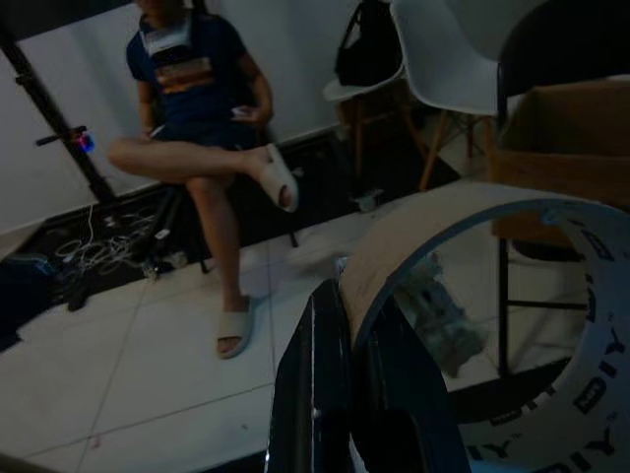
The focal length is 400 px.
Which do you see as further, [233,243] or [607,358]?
[233,243]

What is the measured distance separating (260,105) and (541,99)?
3.137 ft

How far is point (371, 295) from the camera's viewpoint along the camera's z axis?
0.076 metres

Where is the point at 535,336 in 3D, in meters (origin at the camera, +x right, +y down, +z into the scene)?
(0.515, 0.247, 0.928)

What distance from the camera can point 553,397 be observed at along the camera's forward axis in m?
0.122

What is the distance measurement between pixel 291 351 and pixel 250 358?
1.128m

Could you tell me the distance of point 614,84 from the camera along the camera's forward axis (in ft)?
2.605

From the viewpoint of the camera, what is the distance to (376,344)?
72mm

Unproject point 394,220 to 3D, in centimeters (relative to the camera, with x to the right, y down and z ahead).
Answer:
(1.9, -0.3, 9.5)

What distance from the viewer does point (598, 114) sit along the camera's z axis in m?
0.823

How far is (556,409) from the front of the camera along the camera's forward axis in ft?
0.389

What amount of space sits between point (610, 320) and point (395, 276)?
0.079m

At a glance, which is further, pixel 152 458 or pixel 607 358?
pixel 152 458

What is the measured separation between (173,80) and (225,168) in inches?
19.25

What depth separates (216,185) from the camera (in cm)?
114.5

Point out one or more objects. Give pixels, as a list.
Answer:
- roll (464, 286)
- seated person (197, 109)

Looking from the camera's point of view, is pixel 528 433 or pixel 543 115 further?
pixel 543 115

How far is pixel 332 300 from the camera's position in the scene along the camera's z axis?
3.39 inches
